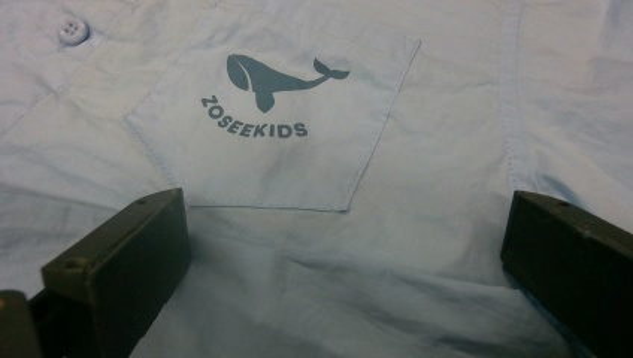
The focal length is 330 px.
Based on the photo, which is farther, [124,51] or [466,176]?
[124,51]

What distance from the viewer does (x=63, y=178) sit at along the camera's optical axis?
92mm

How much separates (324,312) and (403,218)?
0.107 feet

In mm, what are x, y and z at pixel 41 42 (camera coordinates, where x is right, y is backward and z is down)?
(-105, -124, -52)

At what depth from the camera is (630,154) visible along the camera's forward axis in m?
0.099

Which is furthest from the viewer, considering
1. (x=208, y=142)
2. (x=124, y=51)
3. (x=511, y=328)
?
(x=124, y=51)

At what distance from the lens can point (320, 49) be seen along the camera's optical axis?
0.399 feet

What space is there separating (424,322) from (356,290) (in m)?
0.018

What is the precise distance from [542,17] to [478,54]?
4.3 centimetres

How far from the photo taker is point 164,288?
72 mm

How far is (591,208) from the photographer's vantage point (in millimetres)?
90

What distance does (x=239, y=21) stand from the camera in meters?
0.126

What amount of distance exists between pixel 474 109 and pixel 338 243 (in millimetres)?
65

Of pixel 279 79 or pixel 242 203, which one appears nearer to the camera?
pixel 242 203

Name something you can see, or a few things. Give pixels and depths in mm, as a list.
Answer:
- chest pocket (276, 130): 101 mm

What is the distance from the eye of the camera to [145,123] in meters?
0.102

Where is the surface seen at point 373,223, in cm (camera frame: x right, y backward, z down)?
(1.6, -8.9, 1.2)

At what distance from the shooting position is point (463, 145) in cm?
10.0
